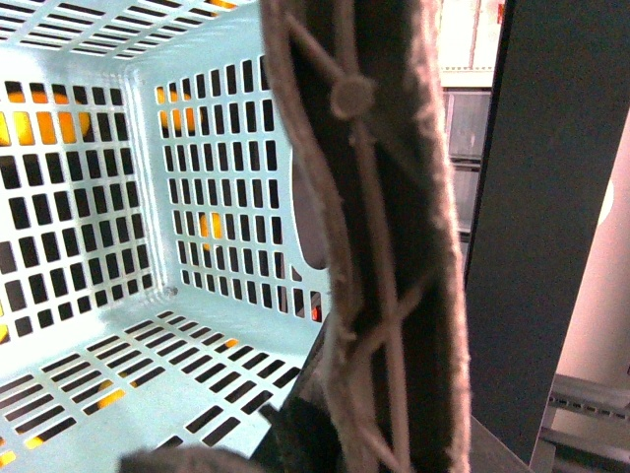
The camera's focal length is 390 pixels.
What is the depth value of point (253,236) (millimeters)? Number only.
Answer:
311
Estimate how far point (261,207) lies from point (137,317) in the physical scene. Use millimeters. Number only.
Answer:
152
Estimate the camera's range to point (44,188). Use millimeters. Number only.
Answer:
276
How far is point (137,317) from where the picture was taken (millimeters)? Number only.
Answer:
340
